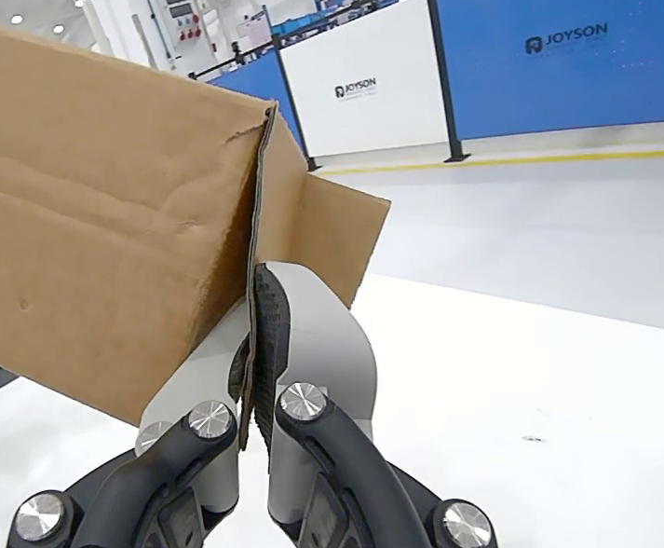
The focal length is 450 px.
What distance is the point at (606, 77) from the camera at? Roughly 99.3 inches from the viewpoint.
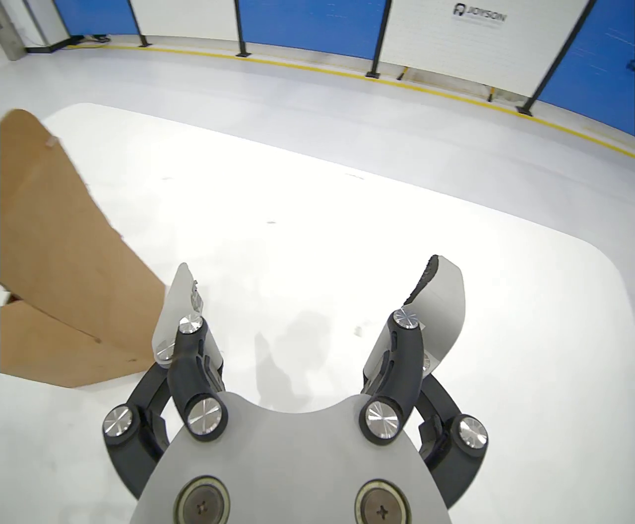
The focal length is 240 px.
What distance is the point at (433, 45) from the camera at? Roughly 73.8 inches from the viewpoint.
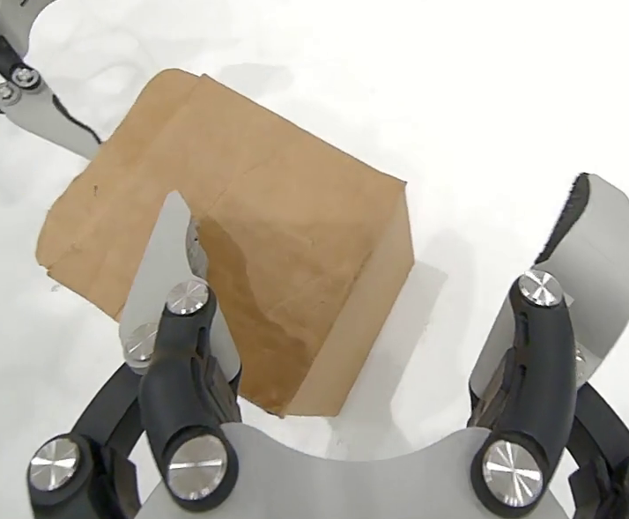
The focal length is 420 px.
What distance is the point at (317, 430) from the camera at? Roughly 7.9 inches from the viewpoint.
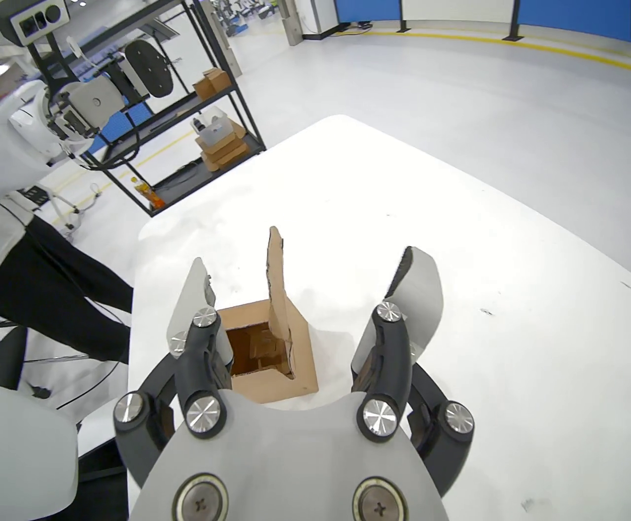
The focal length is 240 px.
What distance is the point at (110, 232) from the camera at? Roughly 86.3 inches from the viewpoint.
